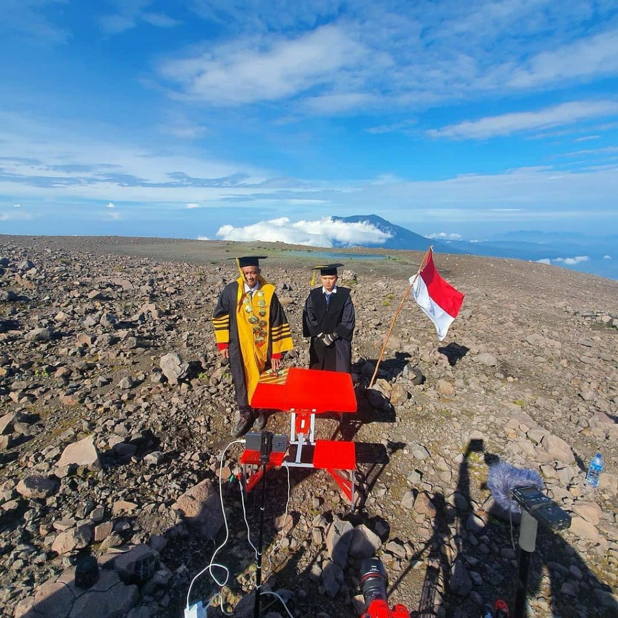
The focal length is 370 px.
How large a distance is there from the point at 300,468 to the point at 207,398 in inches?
73.9

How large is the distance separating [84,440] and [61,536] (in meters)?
1.12

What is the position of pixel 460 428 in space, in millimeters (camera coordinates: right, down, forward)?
(2039, 1609, 4996)

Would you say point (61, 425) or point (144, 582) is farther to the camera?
point (61, 425)

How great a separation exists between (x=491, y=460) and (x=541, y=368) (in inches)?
125

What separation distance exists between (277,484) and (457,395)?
128 inches

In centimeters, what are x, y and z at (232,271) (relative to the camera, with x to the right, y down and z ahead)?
(-354, -171, 1711)

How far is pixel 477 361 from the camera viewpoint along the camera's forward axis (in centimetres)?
694

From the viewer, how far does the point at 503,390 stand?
5.97 meters

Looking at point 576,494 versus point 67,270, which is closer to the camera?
point 576,494

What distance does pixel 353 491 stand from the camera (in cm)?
368

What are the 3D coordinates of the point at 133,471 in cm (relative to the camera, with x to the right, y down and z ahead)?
(-178, 165, 377)

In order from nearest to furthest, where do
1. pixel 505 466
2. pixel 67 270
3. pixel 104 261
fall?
pixel 505 466 < pixel 67 270 < pixel 104 261

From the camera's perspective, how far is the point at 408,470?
4.30 meters

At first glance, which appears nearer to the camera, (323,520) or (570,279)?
(323,520)

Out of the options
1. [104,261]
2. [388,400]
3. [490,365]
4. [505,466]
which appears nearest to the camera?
[505,466]

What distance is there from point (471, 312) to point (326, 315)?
6.17 meters

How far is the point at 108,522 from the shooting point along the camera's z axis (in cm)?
303

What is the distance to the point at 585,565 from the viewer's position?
315 centimetres

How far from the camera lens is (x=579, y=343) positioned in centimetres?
806

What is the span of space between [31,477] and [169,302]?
6862 millimetres

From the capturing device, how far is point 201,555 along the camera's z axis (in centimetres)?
304

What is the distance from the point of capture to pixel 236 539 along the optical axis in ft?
10.7
